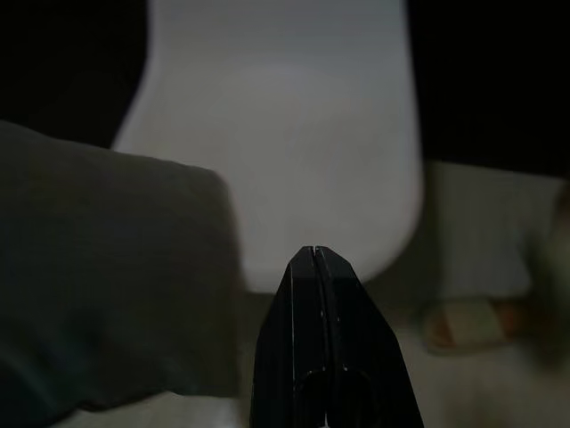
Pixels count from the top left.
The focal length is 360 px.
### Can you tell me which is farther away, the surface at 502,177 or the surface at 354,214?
That's the surface at 502,177.

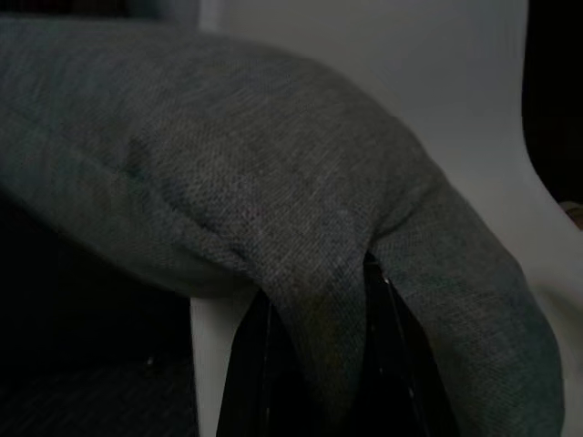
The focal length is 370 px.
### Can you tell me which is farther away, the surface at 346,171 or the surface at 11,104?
That's the surface at 11,104.

